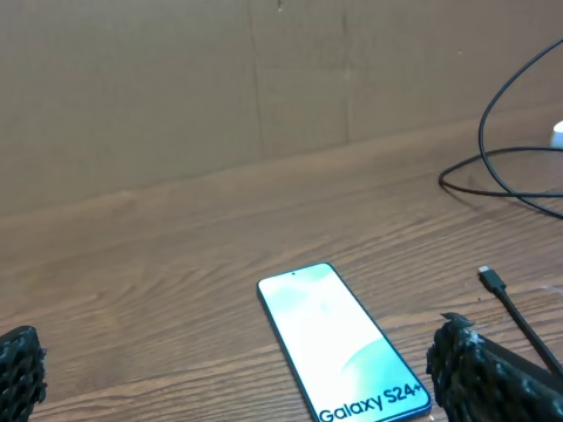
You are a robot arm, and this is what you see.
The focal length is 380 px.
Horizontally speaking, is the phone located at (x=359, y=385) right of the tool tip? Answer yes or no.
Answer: Yes
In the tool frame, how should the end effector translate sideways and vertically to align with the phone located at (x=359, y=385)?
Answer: Right 8.9 centimeters, down 14.3 centimeters
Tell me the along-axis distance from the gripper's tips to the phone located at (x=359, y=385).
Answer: 10.6 centimeters
